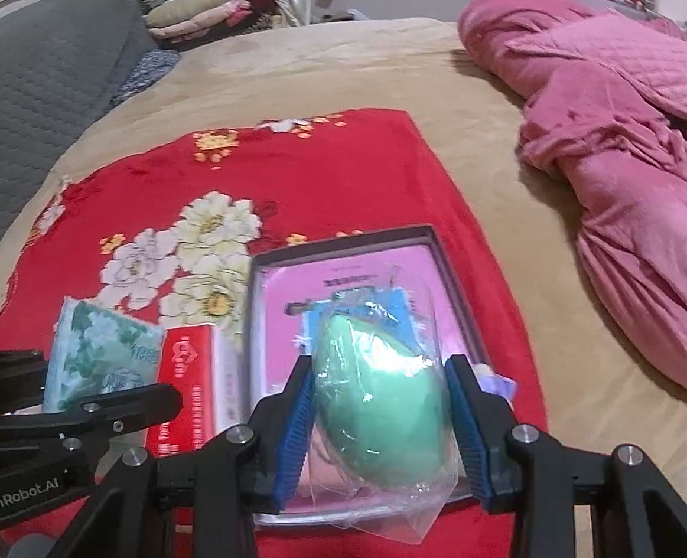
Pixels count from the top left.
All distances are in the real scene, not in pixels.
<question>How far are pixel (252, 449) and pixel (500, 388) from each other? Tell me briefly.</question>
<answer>9.8 inches or so.</answer>
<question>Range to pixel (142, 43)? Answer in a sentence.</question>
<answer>It's about 51.4 inches away.</answer>
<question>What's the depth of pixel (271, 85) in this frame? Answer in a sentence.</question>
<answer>Pixel (271, 85) sits about 35.5 inches away.</answer>
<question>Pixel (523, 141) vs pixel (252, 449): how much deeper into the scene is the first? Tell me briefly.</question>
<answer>Looks like 19.4 inches.</answer>
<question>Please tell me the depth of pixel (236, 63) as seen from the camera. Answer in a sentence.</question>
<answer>I'd say 44.3 inches.</answer>
